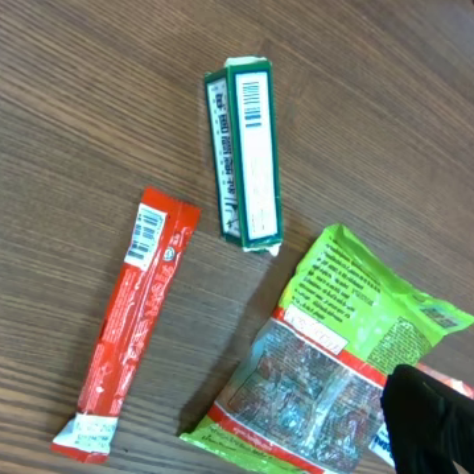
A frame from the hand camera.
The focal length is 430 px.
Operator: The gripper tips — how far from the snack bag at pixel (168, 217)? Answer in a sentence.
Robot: Distance from the claw tips to the snack bag at pixel (168, 217) is estimated at 14.8 centimeters.
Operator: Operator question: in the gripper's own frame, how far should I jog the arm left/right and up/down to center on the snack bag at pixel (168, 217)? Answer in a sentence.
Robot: Aligning the claw with the snack bag at pixel (168, 217) in the gripper's frame takes 0.3 centimeters to the left and 2.2 centimeters down.
